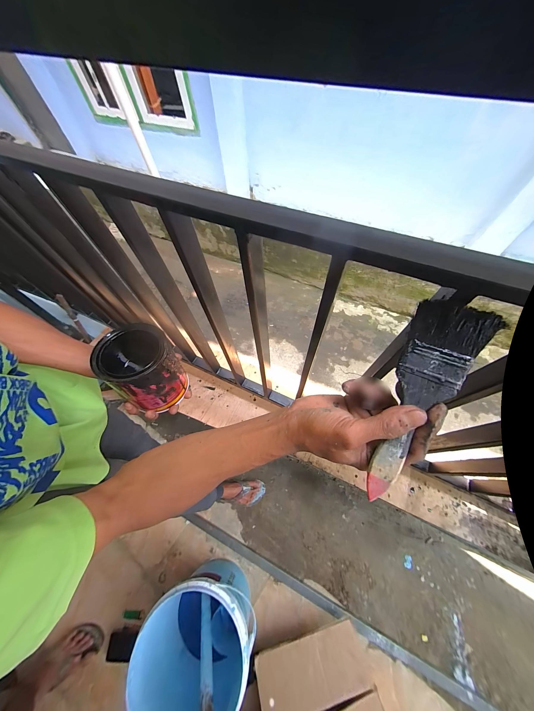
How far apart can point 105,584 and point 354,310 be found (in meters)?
2.05

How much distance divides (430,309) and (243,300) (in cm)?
169.7

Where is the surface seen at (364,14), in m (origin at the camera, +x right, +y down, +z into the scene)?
(0.043, -0.151, 0.100)

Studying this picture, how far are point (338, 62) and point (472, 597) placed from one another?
156.6cm

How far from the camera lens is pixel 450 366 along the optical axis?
184 mm

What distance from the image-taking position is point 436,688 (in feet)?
2.50

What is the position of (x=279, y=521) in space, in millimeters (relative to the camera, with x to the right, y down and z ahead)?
(59, 758, 1032)

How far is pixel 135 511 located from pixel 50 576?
3.05 inches

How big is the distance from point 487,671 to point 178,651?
1089 millimetres

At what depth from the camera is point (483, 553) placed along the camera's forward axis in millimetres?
956

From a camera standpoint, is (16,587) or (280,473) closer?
(16,587)

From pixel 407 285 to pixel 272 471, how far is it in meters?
1.40

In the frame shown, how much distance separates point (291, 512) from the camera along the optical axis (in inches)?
41.35

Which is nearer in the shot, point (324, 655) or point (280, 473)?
point (324, 655)

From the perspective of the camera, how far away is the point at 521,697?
0.77 metres

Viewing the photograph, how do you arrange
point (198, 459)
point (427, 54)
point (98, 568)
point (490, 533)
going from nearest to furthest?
point (427, 54), point (198, 459), point (490, 533), point (98, 568)

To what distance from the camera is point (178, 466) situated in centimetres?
27.9

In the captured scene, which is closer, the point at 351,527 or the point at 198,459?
the point at 198,459

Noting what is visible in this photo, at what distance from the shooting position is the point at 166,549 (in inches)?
39.38

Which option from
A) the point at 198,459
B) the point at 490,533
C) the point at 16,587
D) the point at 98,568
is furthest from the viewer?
the point at 98,568

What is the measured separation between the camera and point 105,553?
99.6cm

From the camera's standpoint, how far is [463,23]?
0.294 feet

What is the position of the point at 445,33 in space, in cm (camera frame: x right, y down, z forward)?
(7.3, -13.2, 9.3)
